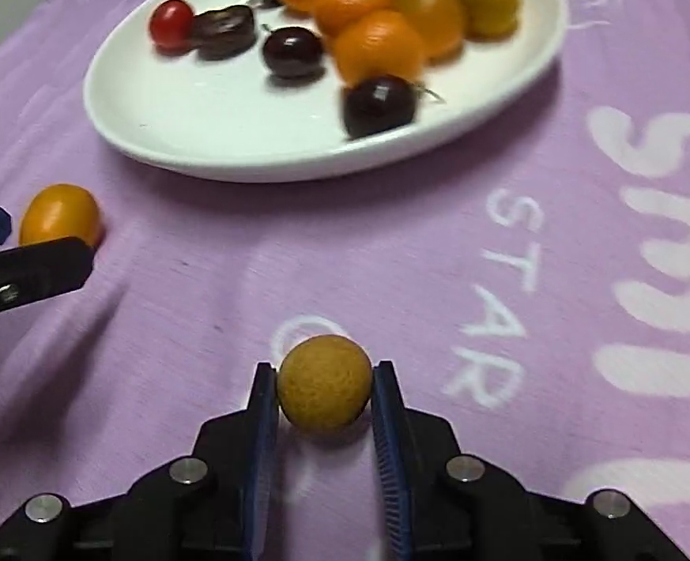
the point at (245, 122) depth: 0.21 metres
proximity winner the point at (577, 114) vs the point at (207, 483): the point at (207, 483)
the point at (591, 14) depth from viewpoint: 0.24 metres
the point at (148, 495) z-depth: 0.07 metres
